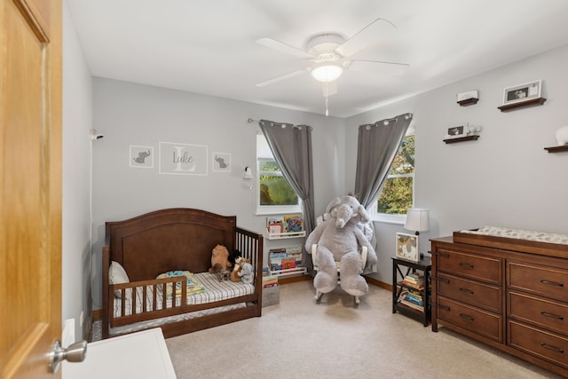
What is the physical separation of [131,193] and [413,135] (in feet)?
10.8

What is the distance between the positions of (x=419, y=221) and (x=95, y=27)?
3.28 meters

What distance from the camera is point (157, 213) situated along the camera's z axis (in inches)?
127

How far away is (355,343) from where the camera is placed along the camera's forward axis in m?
2.51

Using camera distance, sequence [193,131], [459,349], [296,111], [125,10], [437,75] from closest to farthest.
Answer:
[125,10] < [459,349] < [437,75] < [193,131] < [296,111]

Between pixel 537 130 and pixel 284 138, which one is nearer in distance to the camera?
pixel 537 130

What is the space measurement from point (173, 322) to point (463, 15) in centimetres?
321

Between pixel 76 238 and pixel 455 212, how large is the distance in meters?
3.39

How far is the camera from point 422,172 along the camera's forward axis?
11.3ft

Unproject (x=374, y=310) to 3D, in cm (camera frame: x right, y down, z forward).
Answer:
(98, 130, 322)

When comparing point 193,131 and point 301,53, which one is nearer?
point 301,53

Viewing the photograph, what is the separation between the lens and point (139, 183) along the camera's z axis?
10.5 feet

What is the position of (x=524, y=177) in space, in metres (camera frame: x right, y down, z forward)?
(2.05, -0.10, 2.56)

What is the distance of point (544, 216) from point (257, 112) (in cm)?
313

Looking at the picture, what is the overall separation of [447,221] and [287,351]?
209cm

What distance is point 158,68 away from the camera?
279 centimetres

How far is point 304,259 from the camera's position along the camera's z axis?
13.9 feet

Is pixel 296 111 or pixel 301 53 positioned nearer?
pixel 301 53

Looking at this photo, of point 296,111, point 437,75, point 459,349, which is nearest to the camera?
point 459,349

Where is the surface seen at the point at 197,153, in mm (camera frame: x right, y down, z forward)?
(-1013, -416, 3516)

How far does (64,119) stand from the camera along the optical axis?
68.5 inches

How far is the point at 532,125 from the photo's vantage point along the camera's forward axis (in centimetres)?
251

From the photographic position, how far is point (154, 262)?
3.19 meters
